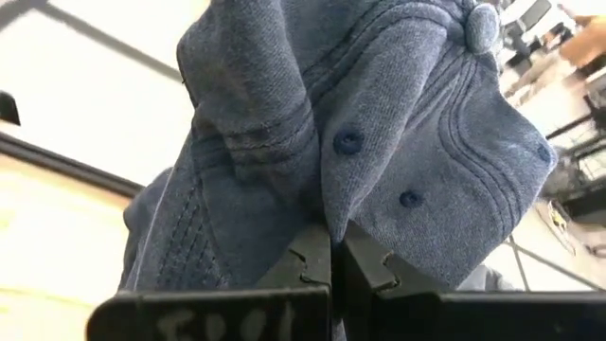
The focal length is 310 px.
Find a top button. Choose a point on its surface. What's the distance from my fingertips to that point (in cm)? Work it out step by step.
Where the fingertips would meet: at (334, 227), depth ≈ 11.0 cm
Top button: at (483, 19), depth ≈ 10.8 cm
Ahead = object depth - fingertip depth = 10.8 - 11.0 = -0.2 cm
Right of the fingertips ≈ 5.3 cm
Down from the fingertips ≈ -7.4 cm
Distance = √(ahead² + right² + down²) = √((-0.2)² + 5.3² + (-7.4)²) = 9.1 cm
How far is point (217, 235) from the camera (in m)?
0.11
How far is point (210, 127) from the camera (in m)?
0.10
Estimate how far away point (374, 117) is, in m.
0.09
